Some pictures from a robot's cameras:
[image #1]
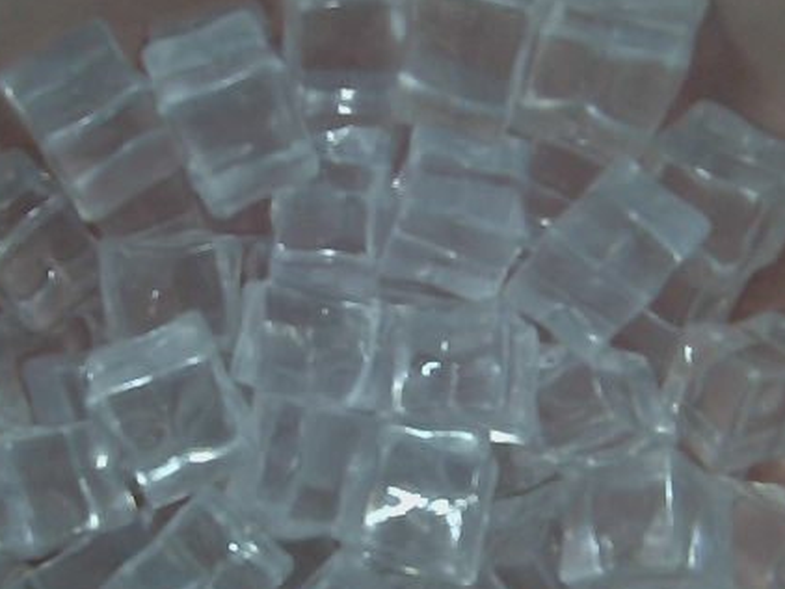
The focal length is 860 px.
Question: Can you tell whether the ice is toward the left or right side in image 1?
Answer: left

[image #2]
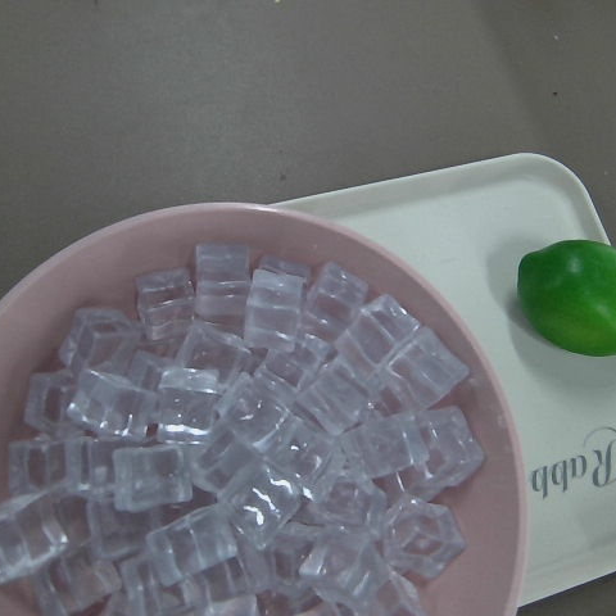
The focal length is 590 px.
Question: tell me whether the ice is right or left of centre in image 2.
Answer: right

